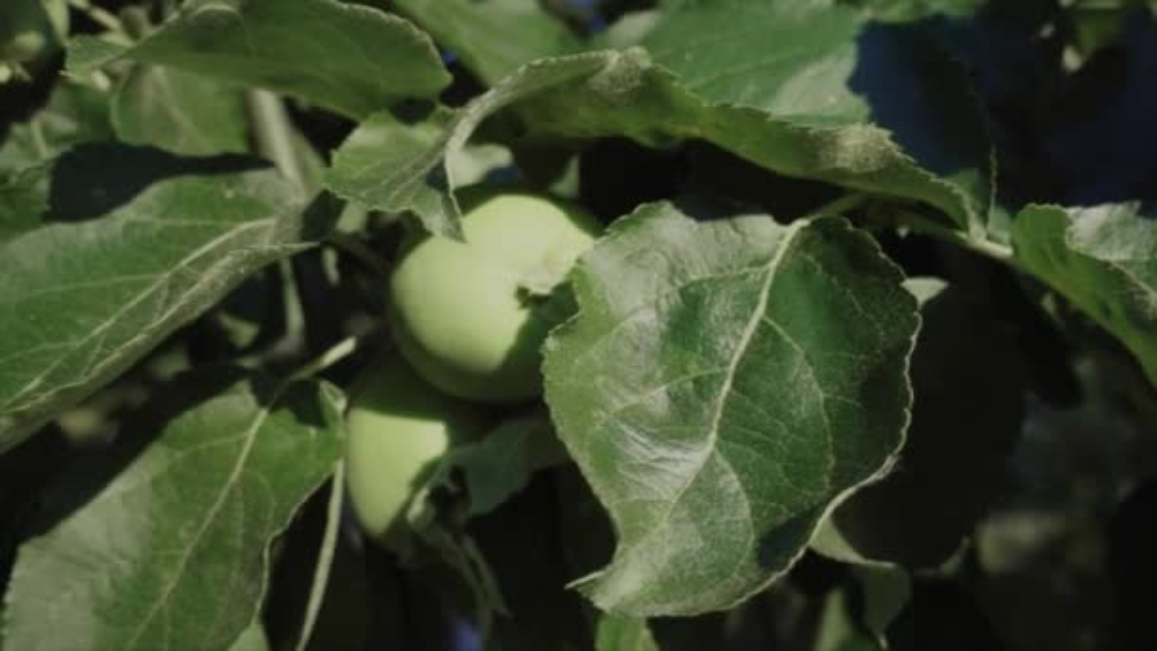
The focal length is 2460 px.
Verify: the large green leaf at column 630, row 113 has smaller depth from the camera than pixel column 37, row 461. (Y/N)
Y.

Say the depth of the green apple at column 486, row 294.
0.471 metres.

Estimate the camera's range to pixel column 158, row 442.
0.513 metres.

